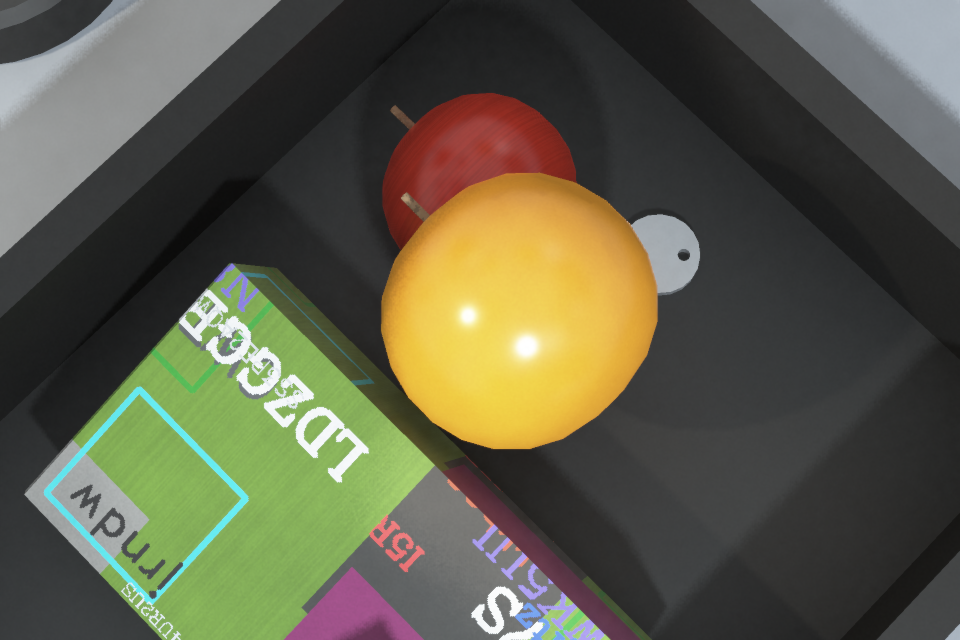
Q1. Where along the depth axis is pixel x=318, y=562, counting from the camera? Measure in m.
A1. ~0.527 meters

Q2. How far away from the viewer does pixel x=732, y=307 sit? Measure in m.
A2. ~0.598 meters

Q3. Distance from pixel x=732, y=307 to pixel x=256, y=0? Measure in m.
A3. ~0.188 meters

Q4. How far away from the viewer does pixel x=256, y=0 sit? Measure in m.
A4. ~0.624 meters

